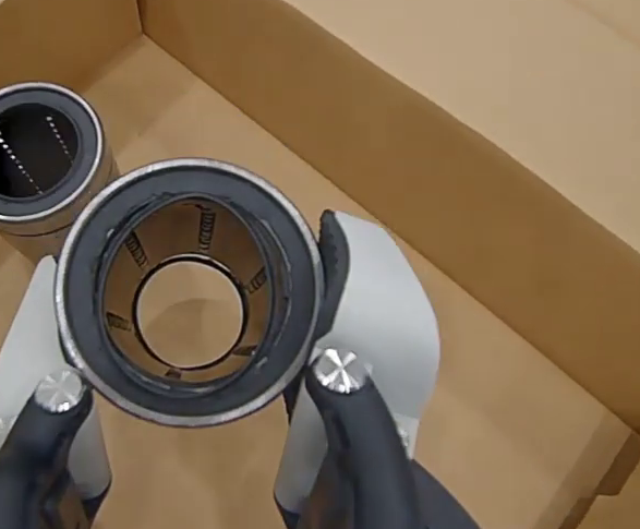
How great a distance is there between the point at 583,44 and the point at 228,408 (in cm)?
29.3

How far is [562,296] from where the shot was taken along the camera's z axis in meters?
0.211

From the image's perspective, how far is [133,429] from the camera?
0.200m

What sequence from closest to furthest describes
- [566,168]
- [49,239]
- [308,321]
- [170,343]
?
[308,321], [49,239], [566,168], [170,343]

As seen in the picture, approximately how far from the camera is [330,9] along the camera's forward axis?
0.197 m

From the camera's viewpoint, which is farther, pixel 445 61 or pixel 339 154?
pixel 339 154

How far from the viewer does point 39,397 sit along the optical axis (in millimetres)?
81

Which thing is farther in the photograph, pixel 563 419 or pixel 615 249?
pixel 563 419

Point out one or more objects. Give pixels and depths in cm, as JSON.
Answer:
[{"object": "short metal sleeve", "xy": [190, 290], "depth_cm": 22.0}]

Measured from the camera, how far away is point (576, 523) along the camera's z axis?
8.58 inches

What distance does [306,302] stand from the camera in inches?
4.16

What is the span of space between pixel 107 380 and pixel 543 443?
0.190 metres

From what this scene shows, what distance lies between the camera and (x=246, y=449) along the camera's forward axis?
205 millimetres

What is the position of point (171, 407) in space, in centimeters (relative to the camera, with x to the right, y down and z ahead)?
(-2.8, 2.7, 9.7)

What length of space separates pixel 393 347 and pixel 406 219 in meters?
0.140

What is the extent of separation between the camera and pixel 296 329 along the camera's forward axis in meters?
0.104

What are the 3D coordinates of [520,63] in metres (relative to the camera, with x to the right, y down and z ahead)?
(0.083, -0.084, 0.235)

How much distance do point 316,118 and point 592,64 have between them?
0.523 ft
